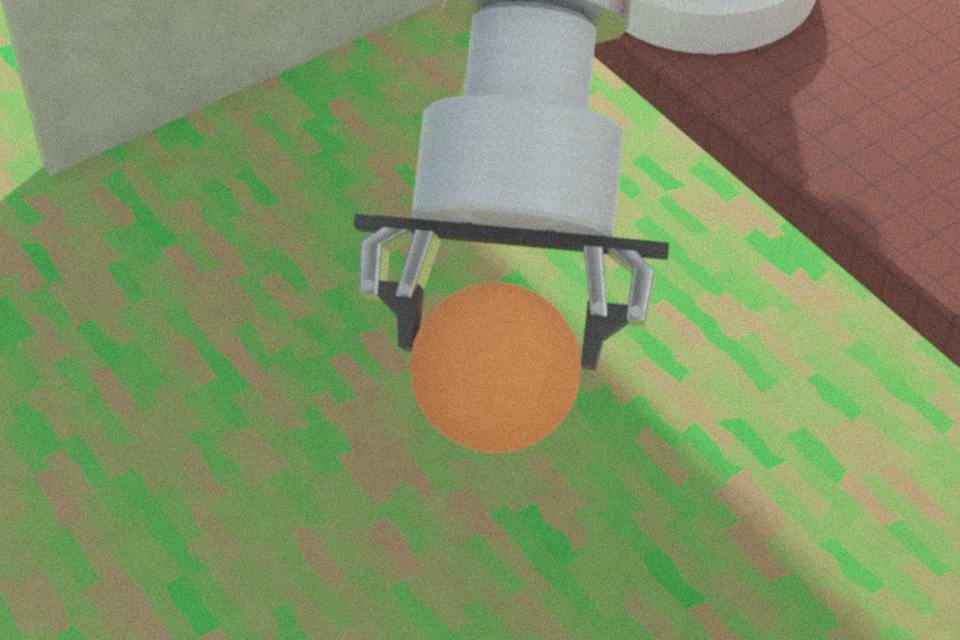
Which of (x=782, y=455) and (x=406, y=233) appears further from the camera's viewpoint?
(x=782, y=455)

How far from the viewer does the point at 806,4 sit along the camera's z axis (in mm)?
1000

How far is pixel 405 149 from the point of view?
7.532ft

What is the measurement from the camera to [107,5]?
2.151 metres

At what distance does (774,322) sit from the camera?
6.879ft

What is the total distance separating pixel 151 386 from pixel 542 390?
1.398 m

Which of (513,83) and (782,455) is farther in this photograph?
(782,455)

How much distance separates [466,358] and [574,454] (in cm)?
128.7

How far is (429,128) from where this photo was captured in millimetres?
720

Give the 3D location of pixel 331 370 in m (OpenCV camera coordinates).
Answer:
(-0.170, 0.058, 2.049)

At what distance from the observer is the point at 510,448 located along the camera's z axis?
0.711m

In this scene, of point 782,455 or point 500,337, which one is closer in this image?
point 500,337

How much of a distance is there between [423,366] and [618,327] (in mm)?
81

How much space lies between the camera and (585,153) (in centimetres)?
70.4

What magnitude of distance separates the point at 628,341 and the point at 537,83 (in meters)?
1.376

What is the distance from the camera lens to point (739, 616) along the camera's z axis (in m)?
1.829

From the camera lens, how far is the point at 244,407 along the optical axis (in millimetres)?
2013

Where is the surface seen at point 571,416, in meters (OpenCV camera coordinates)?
(0.103, 0.108, 2.003)

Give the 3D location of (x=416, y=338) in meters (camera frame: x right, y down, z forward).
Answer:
(-0.025, 0.007, 0.717)

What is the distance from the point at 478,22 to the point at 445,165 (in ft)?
0.220

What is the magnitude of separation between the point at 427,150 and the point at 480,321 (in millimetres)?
76
